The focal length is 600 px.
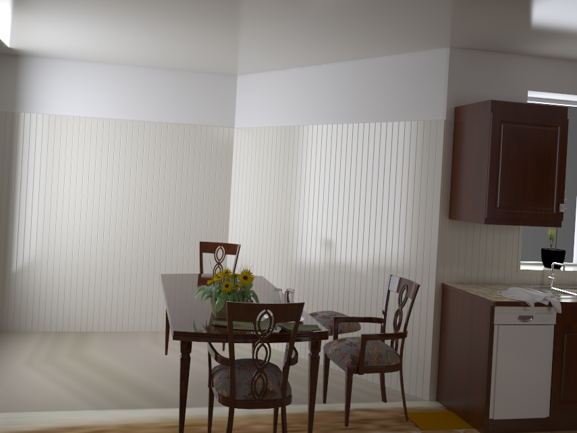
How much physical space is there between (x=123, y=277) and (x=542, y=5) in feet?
13.4

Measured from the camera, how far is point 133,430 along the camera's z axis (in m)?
3.44

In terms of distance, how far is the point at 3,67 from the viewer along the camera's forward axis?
512 cm

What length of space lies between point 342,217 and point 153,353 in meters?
1.90

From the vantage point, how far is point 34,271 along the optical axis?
530 cm

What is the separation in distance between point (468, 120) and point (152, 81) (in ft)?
9.61

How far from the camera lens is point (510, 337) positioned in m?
3.69

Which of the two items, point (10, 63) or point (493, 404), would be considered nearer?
point (493, 404)

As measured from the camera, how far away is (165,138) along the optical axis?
5.50 metres

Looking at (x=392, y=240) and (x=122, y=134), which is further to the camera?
(x=122, y=134)

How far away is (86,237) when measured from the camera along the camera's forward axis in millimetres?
5386

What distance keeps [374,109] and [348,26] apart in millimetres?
978

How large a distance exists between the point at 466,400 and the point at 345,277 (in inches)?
50.5

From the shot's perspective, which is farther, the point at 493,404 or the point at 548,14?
the point at 493,404

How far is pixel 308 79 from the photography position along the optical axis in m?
5.01

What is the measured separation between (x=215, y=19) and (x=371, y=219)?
6.19 feet

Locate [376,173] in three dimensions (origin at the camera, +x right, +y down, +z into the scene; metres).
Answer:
(0.66, -0.33, 4.53)

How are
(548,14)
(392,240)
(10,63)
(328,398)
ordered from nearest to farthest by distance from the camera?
(548,14) < (328,398) < (392,240) < (10,63)

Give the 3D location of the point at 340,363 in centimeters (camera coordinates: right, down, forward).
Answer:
(27, 77, 321)

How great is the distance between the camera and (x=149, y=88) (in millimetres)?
5439

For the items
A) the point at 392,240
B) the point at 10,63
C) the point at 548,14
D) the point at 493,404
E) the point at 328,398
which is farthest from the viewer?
the point at 10,63

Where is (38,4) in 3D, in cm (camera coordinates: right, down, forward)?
(-151, -128, 350)

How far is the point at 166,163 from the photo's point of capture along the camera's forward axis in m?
5.51
